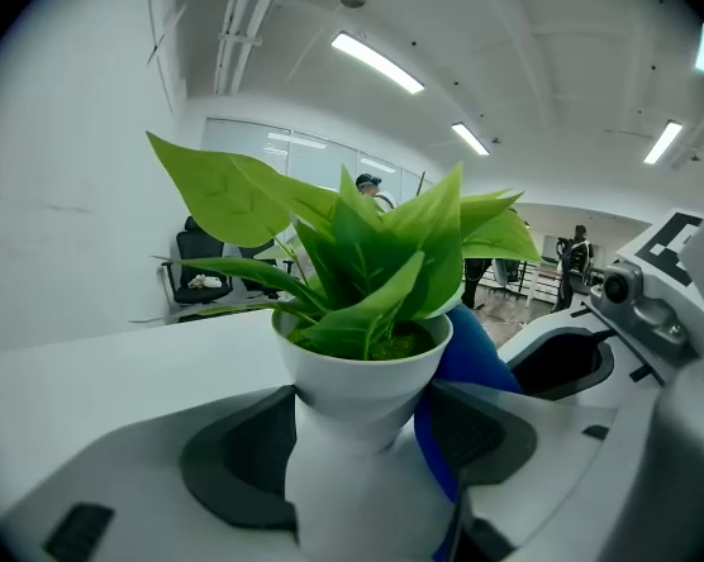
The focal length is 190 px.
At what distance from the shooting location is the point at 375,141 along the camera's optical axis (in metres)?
2.879

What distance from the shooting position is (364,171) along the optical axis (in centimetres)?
290.1

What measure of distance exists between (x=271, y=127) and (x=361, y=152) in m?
1.421

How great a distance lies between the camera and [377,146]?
9.606ft

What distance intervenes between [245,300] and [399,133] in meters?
3.853

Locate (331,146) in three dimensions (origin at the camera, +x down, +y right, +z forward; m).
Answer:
(-1.979, -0.319, 2.502)

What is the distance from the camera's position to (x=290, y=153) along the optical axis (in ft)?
7.341

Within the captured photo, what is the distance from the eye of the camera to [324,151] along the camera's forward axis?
247.4 cm

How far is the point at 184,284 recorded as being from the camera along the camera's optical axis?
1.605m

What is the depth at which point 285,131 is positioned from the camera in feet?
6.920

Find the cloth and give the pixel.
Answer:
[465,360]

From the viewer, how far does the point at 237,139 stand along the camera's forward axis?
1830 millimetres

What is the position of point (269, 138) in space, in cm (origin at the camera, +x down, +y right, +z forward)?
(-180.9, -105.3, 203.4)
